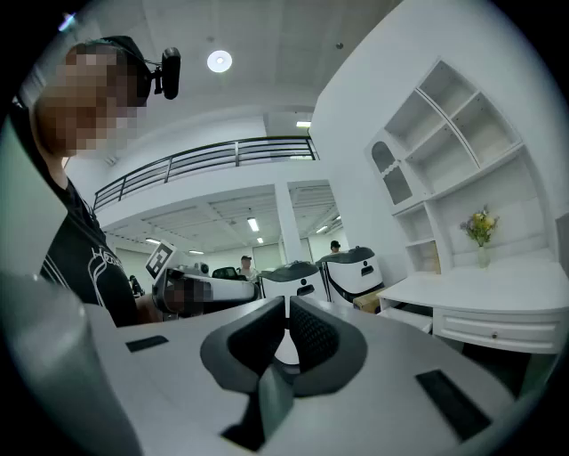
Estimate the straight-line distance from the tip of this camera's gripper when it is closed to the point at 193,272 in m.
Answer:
0.169

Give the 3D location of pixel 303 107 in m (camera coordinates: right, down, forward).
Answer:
(0.514, -3.545, 3.108)

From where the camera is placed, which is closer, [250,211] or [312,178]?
[312,178]

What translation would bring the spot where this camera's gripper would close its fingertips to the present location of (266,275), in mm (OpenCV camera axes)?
(-164, 353, 1014)

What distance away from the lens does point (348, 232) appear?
2083mm

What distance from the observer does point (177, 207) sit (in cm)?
215.0

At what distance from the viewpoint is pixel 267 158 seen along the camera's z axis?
2.518 metres

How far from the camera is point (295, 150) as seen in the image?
265.0 centimetres

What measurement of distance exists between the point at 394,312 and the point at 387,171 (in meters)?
1.049

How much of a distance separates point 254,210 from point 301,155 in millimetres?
1744

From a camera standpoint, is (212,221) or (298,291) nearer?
(298,291)

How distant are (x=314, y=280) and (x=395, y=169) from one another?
112.8 centimetres

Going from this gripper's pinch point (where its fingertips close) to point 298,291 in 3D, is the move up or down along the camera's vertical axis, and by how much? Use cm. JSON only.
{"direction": "down", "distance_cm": 45.9}

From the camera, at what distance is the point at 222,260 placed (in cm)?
499.2

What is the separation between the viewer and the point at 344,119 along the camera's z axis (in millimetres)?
1497

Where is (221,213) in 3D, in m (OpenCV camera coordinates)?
(-1.590, -0.385, 3.127)

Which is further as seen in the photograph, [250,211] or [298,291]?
[250,211]

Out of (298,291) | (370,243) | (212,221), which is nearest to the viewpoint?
(298,291)

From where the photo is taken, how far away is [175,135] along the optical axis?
2.460m

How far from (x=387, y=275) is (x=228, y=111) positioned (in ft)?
15.478

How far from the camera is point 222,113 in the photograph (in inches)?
105.75

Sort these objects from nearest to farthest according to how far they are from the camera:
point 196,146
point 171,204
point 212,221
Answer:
1. point 171,204
2. point 196,146
3. point 212,221

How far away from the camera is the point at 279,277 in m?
1.058

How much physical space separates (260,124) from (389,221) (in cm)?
350.7

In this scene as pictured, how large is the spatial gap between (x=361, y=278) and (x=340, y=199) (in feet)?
4.644

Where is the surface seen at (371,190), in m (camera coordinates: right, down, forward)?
(1.022, -0.464, 1.419)

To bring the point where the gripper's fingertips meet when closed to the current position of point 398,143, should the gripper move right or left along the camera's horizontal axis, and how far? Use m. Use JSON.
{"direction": "right", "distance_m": 0.904}
